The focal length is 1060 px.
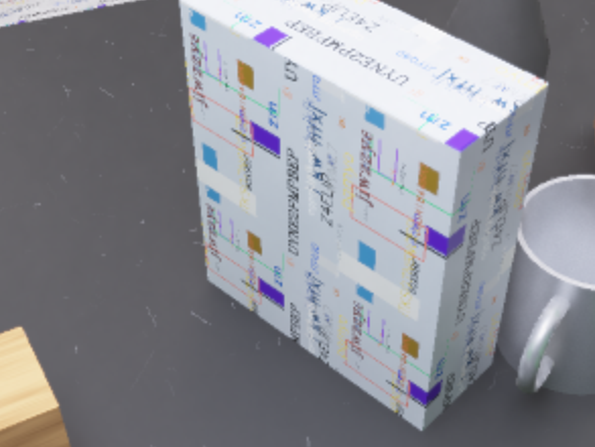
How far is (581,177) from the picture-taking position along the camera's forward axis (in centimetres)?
58.2

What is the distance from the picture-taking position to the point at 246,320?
61.9cm

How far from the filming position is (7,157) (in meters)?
0.73

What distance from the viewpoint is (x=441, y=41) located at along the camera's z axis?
1.586 feet

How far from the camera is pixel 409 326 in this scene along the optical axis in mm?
516

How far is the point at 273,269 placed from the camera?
0.58m

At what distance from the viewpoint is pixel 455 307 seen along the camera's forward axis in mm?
507

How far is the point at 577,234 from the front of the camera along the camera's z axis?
0.61 metres

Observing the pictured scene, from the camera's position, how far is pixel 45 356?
23.60 inches
